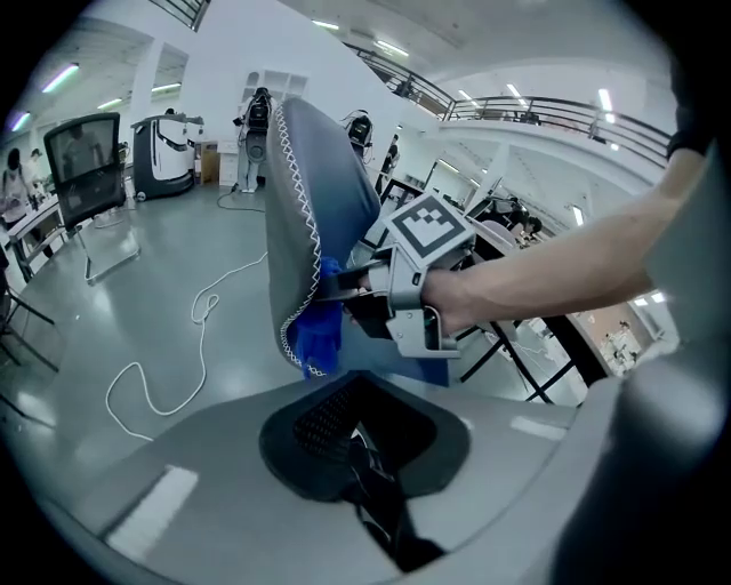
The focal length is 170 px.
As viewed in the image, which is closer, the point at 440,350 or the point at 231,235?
the point at 440,350

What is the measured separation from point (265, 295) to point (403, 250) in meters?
0.972

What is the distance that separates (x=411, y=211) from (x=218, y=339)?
35.71 inches

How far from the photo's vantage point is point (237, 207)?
1.582 metres

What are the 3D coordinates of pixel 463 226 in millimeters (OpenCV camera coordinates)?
(92, -59, 139)

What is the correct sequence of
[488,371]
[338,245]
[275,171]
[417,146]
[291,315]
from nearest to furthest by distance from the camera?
[275,171], [291,315], [338,245], [488,371], [417,146]

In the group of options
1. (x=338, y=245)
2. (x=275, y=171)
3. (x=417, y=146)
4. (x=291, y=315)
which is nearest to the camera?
(x=275, y=171)

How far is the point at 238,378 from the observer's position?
573 mm

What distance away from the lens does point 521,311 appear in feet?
0.477

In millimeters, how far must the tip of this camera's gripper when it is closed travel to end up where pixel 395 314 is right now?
72

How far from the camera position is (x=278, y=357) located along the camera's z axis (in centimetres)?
70.5

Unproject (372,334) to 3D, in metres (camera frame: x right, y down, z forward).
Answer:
(0.014, 0.059, 0.232)

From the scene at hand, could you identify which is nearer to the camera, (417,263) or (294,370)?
(417,263)

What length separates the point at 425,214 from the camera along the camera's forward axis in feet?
0.500

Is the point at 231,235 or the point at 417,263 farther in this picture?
the point at 231,235

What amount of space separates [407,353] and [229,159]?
316.9cm

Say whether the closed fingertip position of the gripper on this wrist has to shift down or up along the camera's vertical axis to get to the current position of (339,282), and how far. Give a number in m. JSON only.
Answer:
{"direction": "up", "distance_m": 0.063}

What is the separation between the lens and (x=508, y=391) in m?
0.974

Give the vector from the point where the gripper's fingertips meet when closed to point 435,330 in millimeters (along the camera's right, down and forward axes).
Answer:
(65, -14, 53)

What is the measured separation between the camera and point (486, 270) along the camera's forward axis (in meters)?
0.154

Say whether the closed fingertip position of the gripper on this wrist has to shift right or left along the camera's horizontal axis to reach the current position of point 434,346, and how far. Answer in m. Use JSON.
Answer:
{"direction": "right", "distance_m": 0.064}

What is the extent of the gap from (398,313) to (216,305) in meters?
0.993

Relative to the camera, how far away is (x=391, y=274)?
15.7 cm

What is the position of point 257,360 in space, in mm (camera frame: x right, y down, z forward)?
(-457, 303, 660)

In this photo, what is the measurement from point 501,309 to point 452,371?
40.90 inches

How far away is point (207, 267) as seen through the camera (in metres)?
0.893

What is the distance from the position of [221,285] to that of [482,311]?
1.173m
